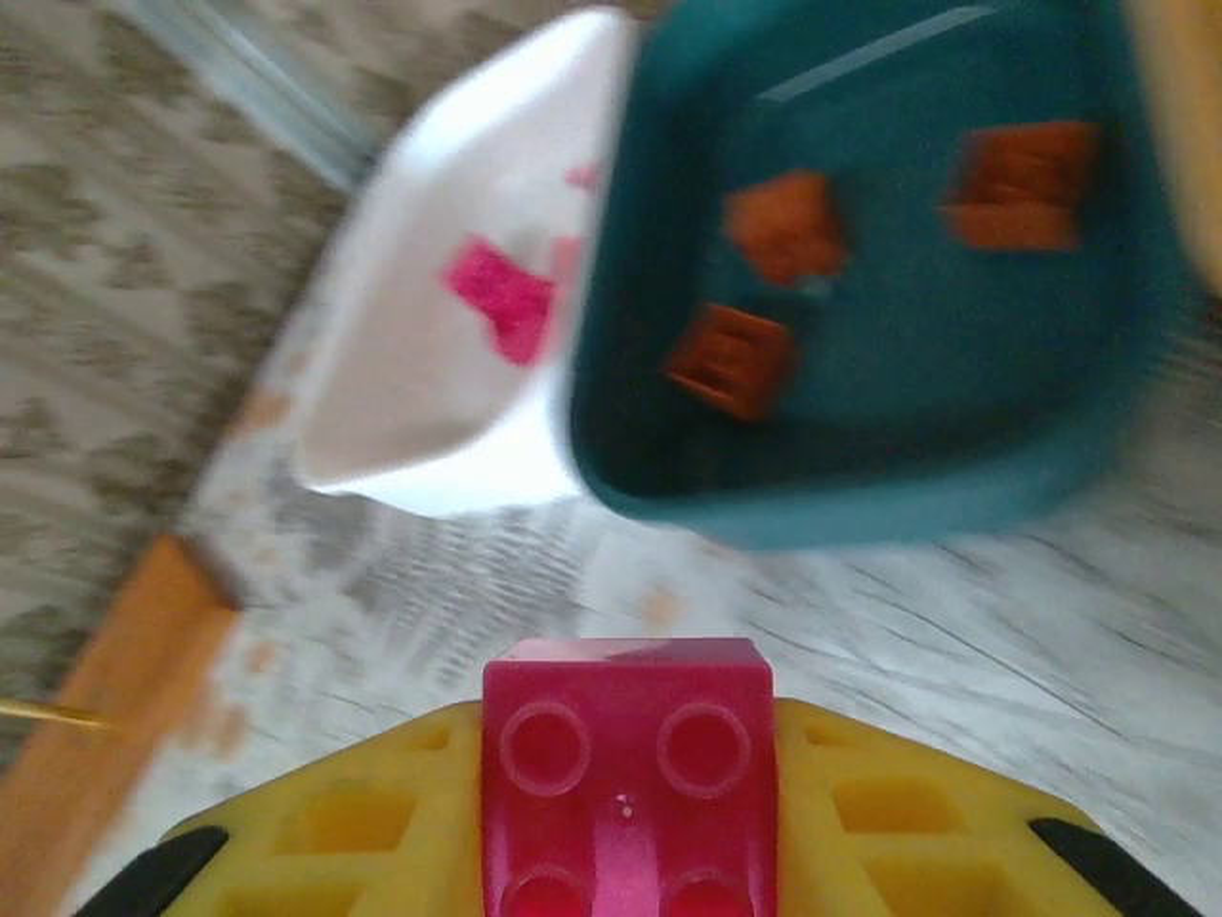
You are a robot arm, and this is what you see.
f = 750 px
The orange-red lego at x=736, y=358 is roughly 3.9 cm across.
